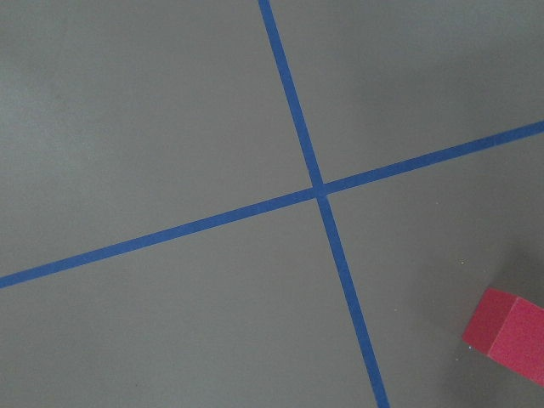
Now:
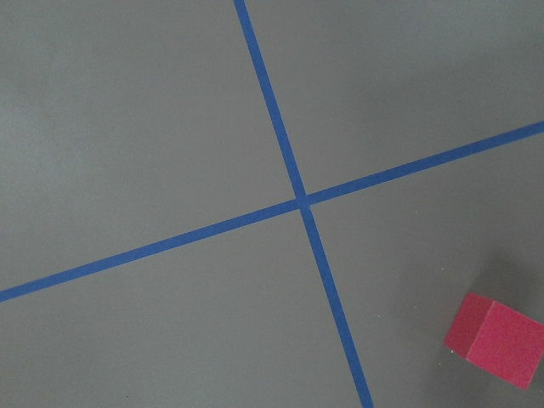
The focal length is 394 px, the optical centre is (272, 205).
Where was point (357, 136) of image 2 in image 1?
[377, 124]
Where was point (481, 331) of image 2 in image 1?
[504, 327]
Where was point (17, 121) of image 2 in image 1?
[26, 100]
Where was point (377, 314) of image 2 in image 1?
[394, 308]
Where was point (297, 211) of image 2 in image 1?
[314, 200]
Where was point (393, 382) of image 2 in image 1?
[409, 378]
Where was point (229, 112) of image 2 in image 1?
[245, 97]
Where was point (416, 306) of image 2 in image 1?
[433, 300]
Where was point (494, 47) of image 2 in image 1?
[520, 36]
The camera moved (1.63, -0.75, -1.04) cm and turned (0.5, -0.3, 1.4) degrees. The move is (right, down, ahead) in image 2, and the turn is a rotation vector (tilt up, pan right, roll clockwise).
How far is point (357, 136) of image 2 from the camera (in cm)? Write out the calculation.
Match in image 1: (377, 124)
Lens distortion: small
Without the rotation = (377, 124) rotated by (-0.5, 0.3, -1.4) degrees = (377, 125)
Shift in x = 377 - 357 = 20 px
Pixels from centre = 377 - 272 = 105 px
Depth = (focal length * move right - pixels from centre * move ahead) / shift = (394 * 1.63 - 105 * (-1.04)) / 20 = (642.22 - (-109.2)) / 20 = 751.42 / 20 = 37.6 cm
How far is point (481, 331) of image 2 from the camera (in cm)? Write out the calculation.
Match in image 1: (504, 327)
Lens distortion: small
Without the rotation = (504, 327) rotated by (-0.5, 0.3, -1.4) degrees = (510, 325)
Shift in x = 510 - 481 = 29 px
Pixels from centre = 510 - 272 = 238 px
Depth = (focal length * move right - pixels from centre * move ahead) / shift = (394 * 1.63 - 238 * (-1.04)) / 29 = (642.22 - (-247.52)) / 29 = 889.74 / 29 = 30.7 cm
